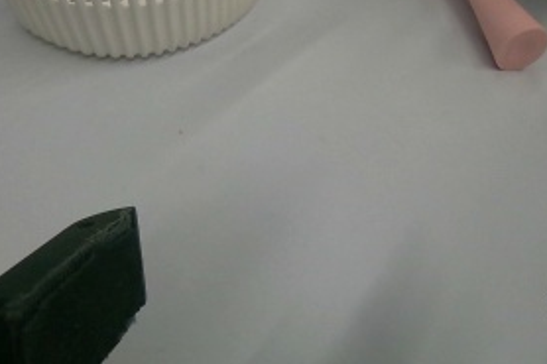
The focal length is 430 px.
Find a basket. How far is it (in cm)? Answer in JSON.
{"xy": [107, 6], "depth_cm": 19.5}
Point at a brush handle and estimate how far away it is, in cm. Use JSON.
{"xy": [514, 32], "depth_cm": 24.5}
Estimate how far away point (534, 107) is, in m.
0.245
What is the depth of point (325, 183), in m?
0.191
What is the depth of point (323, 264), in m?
0.166
